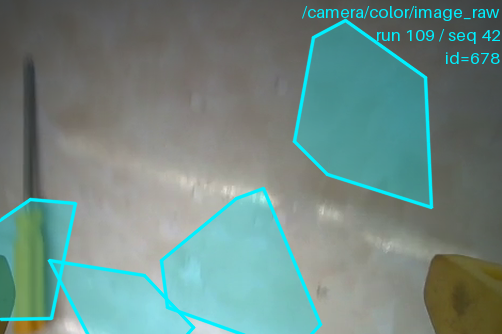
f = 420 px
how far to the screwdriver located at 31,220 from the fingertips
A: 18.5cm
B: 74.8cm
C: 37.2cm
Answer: A: 18.5cm
